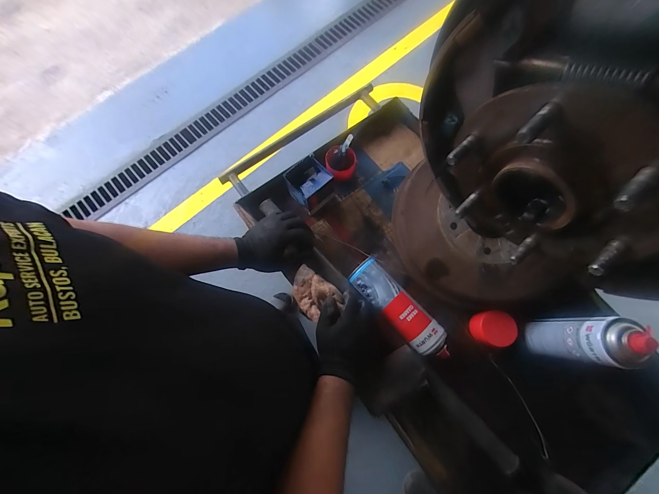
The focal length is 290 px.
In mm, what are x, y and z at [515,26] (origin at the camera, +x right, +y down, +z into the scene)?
(144, -171, 224)

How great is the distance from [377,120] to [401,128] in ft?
0.20

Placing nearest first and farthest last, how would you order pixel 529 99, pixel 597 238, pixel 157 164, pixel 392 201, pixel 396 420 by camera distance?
pixel 529 99 → pixel 597 238 → pixel 396 420 → pixel 392 201 → pixel 157 164

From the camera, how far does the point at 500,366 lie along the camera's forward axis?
0.54 m

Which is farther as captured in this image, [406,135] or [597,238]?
[406,135]

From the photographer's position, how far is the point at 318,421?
1.271 feet

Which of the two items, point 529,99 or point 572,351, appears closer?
point 529,99

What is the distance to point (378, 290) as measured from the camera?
534 millimetres

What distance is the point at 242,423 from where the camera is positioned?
43.0 cm

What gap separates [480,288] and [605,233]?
28.9 centimetres

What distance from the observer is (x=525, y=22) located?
220mm

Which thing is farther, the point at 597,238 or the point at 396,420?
the point at 396,420

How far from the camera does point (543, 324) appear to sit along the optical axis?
1.658 feet

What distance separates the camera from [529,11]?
213 mm

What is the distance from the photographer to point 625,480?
48.0cm

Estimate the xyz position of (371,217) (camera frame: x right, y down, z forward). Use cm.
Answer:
(9.5, -6.6, 64.2)

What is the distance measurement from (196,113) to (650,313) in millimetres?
2877

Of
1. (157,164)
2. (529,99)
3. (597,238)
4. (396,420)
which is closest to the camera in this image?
(529,99)

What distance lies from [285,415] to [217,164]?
4.986 feet

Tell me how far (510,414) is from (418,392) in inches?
7.34

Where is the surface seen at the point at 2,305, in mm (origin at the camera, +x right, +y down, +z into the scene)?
(-180, 32, 159)

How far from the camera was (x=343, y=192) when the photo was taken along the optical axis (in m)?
0.66

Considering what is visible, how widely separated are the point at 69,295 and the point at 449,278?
51.0 cm
